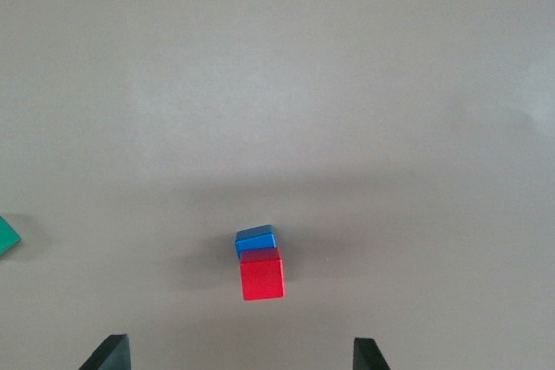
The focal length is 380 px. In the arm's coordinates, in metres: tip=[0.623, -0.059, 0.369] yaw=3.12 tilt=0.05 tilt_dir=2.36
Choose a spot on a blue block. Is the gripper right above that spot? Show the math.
Blue block: pixel (258, 238)
Spot straight below the gripper: (250, 210)
Gap right in the picture ≈ 0.010 m
Gap up in the picture ≈ -0.030 m
Picture right, in the arm's axes = (cos(yaw), sin(yaw)) = (cos(3.12), sin(3.12)) = (-1.000, 0.022)
Picture up, in the arm's axes = (-sin(yaw), cos(yaw)) = (-0.022, -1.000)
Move = gap right · picture right + gap up · picture up = 0.010 · (-1.000, 0.022) + (-0.030) · (-0.022, -1.000) = (-0.009, 0.030) m
Target = tip + move = (0.623, -0.059) + (-0.009, 0.030) = (0.614, -0.029) m
Distance to move = √((-0.009)² + 0.030²) = 0.031 m
Lined up (within 0.02 m)? 0.031 ≥ 0.02, so no
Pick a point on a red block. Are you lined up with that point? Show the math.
Red block: pixel (260, 264)
Spot straight below the gripper: (250, 210)
Gap right in the picture ≈ 0.011 m
Gap up in the picture ≈ -0.049 m
Picture right, in the arm's axes = (cos(yaw), sin(yaw)) = (cos(3.12), sin(3.12)) = (-1.000, 0.022)
Picture up, in the arm's axes = (-sin(yaw), cos(yaw)) = (-0.022, -1.000)
Move = gap right · picture right + gap up · picture up = 0.011 · (-1.000, 0.022) + (-0.049) · (-0.022, -1.000) = (-0.010, 0.049) m
Target = tip + move = (0.623, -0.059) + (-0.010, 0.049) = (0.613, -0.010) m
Distance to move = √((-0.010)² + 0.049²) = 0.050 m
Lined up (within 0.02 m)? 0.050 ≥ 0.02, so no
